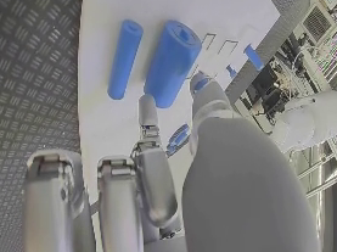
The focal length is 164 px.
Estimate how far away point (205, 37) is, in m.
0.15
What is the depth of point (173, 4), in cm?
11.1
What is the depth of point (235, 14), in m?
0.18
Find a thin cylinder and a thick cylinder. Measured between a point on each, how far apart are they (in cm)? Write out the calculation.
Thin cylinder: at (124, 58), depth ≈ 9.9 cm
Thick cylinder: at (172, 63), depth ≈ 12.1 cm
Offset across the image ≈ 3.0 cm
Depth offset = 12.1 - 9.9 = 2.2 cm
Total distance = sqrt(offset across the image^2 + depth offset^2) = sqrt(3.0^2 + 2.2^2) = 3.7 cm
